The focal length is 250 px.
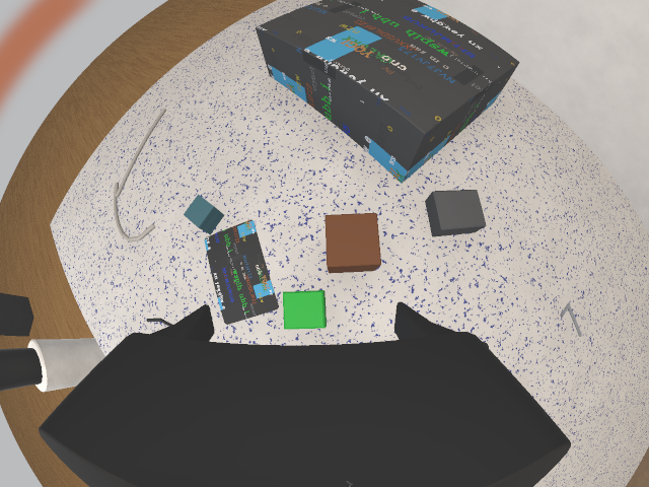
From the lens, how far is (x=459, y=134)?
0.24 m

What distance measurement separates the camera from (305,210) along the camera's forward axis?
0.756 feet

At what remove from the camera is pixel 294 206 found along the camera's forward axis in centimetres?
23.2

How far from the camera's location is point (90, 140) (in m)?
1.36

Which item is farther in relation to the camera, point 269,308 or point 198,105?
point 198,105

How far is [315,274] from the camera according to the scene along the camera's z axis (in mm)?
216

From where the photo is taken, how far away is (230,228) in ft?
0.75

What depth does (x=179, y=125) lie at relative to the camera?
270 millimetres

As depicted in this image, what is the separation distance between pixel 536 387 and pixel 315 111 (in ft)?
1.28

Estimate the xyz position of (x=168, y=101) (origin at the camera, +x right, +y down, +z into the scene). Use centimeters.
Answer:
(-22.9, -20.8, 28.5)

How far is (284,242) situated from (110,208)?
0.827 feet

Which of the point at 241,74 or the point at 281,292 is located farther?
the point at 241,74

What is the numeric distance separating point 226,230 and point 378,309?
0.512 feet

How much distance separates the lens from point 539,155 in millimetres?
233

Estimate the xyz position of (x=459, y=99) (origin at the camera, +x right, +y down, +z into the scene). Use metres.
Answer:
(0.108, -0.115, 0.161)

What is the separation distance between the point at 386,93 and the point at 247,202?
15.8cm

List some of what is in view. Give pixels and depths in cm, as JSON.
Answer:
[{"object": "block", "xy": [304, 309], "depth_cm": 18.7}, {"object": "cube", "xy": [352, 242], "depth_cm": 18.1}, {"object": "box", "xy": [387, 73], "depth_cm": 17.0}, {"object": "hex key", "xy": [573, 318], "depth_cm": 18.2}, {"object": "card", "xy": [239, 273], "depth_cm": 21.9}]

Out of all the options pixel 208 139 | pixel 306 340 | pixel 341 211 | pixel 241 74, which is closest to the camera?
pixel 306 340
